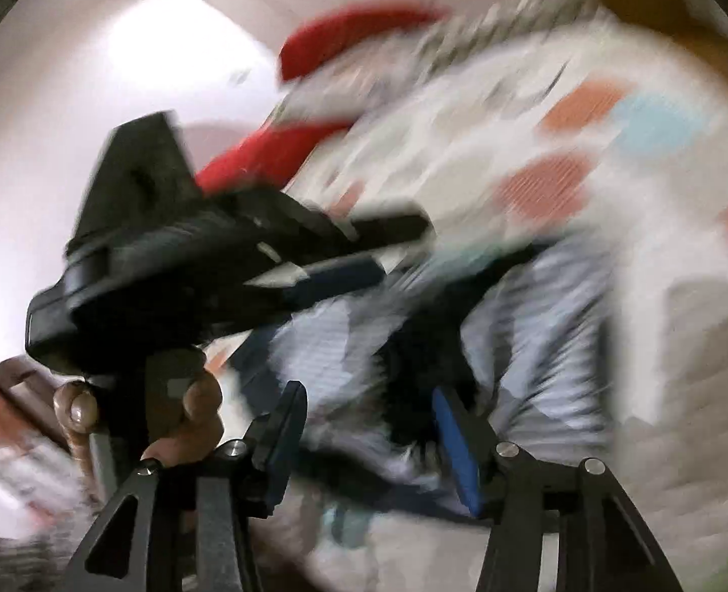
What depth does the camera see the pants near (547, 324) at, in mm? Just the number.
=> 138
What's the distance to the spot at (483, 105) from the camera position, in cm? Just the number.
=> 31.0
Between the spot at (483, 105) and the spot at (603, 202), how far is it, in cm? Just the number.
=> 24.5
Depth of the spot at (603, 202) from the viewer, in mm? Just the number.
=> 142
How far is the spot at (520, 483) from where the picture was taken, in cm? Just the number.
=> 6.0
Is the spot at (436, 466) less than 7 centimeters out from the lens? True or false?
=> False.
